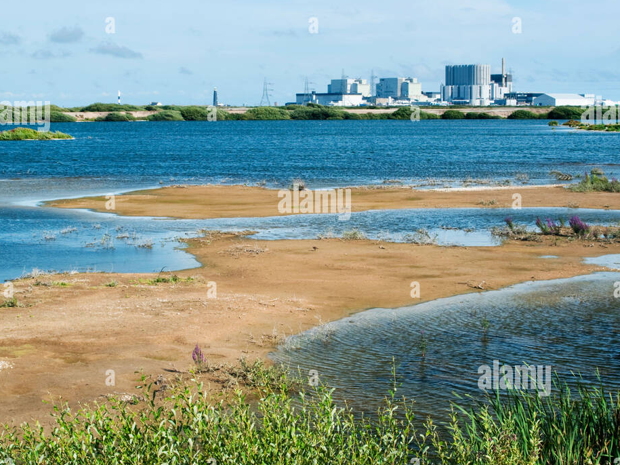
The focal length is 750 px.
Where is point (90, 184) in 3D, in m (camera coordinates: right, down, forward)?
(-14.57, -3.17, 50.19)

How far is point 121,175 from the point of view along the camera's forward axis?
187 feet

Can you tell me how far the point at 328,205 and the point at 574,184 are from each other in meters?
16.3

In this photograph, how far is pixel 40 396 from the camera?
11.5m

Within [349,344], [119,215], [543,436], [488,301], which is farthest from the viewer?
[119,215]

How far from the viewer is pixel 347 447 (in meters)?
6.99

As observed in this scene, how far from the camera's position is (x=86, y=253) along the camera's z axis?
970 inches

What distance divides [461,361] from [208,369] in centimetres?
443

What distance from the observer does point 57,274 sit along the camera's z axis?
2052 cm

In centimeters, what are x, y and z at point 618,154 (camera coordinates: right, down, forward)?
(3012, -763, 7341)

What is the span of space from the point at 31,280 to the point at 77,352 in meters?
6.84

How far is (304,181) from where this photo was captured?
5242cm

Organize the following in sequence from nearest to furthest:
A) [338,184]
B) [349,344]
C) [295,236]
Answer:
[349,344] → [295,236] → [338,184]

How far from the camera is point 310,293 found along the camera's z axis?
1864 cm

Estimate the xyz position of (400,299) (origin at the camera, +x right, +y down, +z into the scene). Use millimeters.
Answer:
(2144, 1604, 17937)

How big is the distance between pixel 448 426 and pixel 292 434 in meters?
2.38

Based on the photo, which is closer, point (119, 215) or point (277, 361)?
point (277, 361)

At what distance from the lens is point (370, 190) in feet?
148

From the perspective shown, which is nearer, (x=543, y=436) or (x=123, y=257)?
(x=543, y=436)

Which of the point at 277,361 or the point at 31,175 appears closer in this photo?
the point at 277,361

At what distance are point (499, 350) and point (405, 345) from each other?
1738mm

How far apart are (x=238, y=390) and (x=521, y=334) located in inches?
344

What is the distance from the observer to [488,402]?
433 inches
